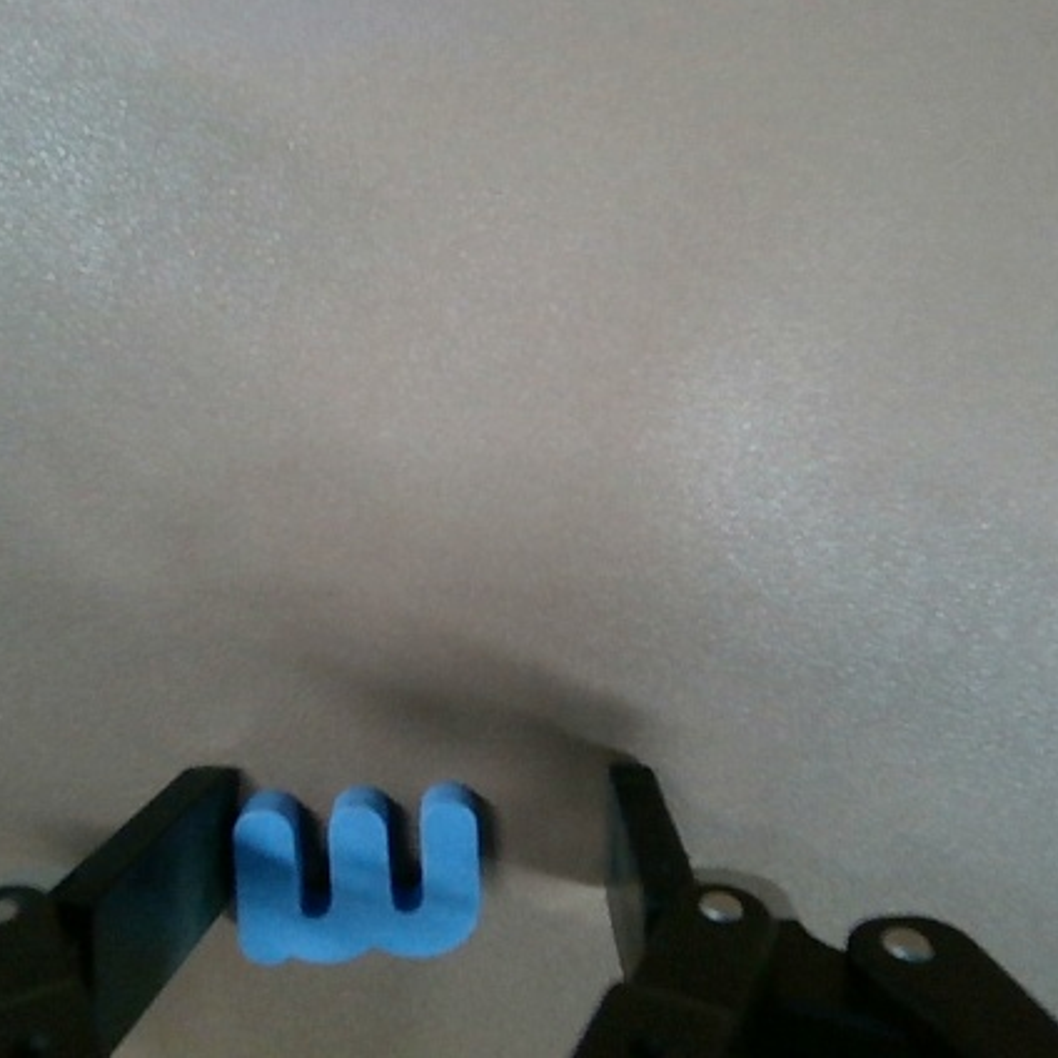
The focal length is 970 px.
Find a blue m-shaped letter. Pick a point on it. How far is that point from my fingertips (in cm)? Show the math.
Where the fingertips would meet: pixel (416, 835), depth ≈ 16.4 cm
Blue m-shaped letter: pixel (288, 919), depth ≈ 14.3 cm
Ahead = object depth - fingertip depth = 14.3 - 16.4 = -2.1 cm
Right of the fingertips ≈ -1.8 cm
Down from the fingertips ≈ 0.5 cm
Straight-line distance = sqrt(ahead^2 + right^2 + down^2) = sqrt((-2.1)^2 + (-1.8)^2 + 0.5^2) = 2.8 cm
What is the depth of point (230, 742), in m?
0.15
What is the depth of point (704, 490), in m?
0.15
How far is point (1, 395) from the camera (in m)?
0.14
